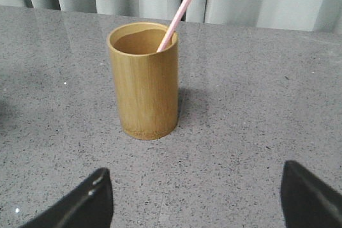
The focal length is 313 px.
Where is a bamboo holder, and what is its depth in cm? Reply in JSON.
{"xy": [144, 80], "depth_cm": 34.8}
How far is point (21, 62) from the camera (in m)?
0.541
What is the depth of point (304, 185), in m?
0.095
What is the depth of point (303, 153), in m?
0.406
